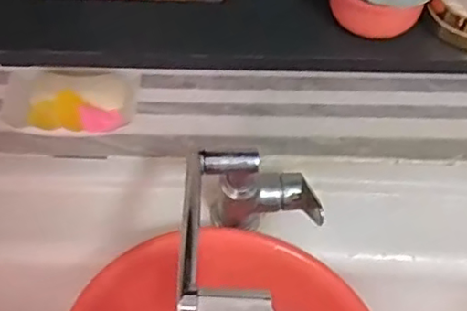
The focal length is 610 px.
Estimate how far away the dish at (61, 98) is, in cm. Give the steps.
Opposite edges: (2, 100), (136, 104)
Physical size ≈ 12.9 cm
Apparent size = √((136 − 2)² + (104 − 100)²) = 134 px
Distance = focal length × physical size / apparent size = 610 × 12.9 / 134 = 58.7 cm
